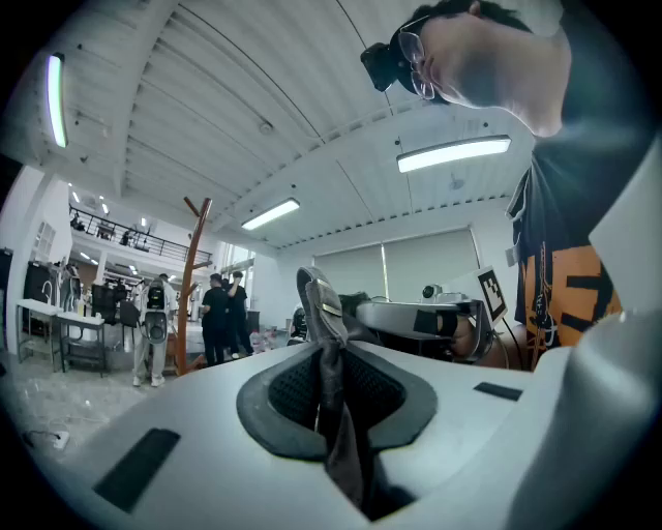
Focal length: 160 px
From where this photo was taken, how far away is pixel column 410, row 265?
approx. 298.8 cm
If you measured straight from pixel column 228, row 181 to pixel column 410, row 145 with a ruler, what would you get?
approx. 245.9 cm
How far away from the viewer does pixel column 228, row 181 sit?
approx. 187.6 cm
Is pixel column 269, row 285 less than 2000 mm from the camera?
nope
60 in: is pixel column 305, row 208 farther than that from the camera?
yep
